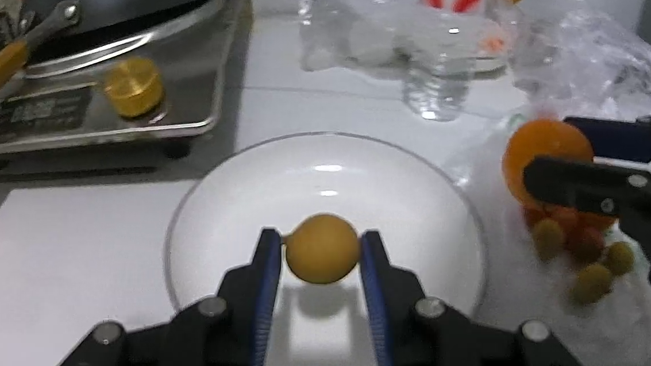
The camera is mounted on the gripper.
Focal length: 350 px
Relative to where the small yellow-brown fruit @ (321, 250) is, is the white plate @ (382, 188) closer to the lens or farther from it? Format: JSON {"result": "farther"}
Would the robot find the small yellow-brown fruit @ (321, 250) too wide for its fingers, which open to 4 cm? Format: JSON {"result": false}
